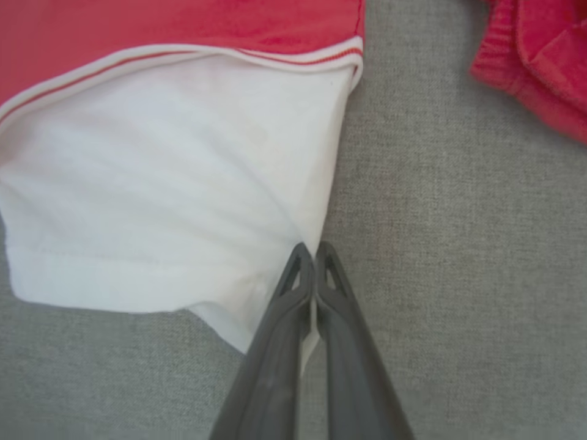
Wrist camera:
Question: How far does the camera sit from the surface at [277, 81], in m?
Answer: 0.113 m

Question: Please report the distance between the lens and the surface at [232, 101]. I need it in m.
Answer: 0.114 m

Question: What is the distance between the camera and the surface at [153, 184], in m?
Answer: 0.118 m

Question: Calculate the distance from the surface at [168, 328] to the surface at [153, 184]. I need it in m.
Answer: 0.055 m

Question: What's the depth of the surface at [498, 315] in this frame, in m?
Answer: 0.102 m

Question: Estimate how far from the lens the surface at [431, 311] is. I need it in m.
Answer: 0.106 m

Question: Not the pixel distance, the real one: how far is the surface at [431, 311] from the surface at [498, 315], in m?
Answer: 0.024 m

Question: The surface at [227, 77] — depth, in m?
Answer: 0.115 m

